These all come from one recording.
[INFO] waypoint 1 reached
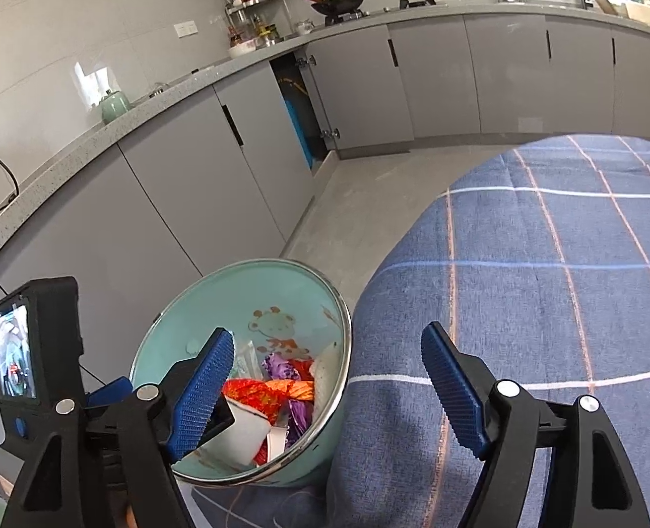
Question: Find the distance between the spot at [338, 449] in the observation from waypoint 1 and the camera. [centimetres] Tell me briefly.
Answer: About 14.6 cm from the camera.

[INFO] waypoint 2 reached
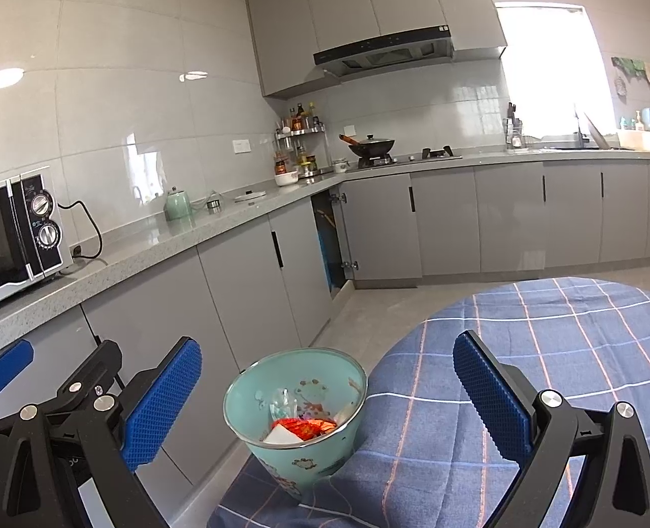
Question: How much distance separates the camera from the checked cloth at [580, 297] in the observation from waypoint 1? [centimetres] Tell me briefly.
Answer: That's 15.8 cm.

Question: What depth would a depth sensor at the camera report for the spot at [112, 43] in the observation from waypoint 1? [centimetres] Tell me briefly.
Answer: It's roughly 85.3 cm from the lens.

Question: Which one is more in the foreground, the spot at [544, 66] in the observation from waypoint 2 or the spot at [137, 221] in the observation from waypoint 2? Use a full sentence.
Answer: The spot at [137, 221] in the observation from waypoint 2 sits closer.

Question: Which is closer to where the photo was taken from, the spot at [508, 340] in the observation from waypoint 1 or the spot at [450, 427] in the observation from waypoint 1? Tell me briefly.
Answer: The spot at [450, 427] in the observation from waypoint 1.

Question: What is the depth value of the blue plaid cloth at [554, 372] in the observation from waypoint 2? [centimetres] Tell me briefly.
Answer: It's about 31.2 cm away.

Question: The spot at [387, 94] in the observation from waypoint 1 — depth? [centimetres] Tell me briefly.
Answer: Looks like 142.5 cm.

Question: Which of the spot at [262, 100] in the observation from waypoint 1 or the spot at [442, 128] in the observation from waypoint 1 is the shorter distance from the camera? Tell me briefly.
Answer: That's the spot at [262, 100] in the observation from waypoint 1.

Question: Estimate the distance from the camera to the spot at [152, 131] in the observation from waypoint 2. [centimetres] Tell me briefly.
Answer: Around 124.2 cm.

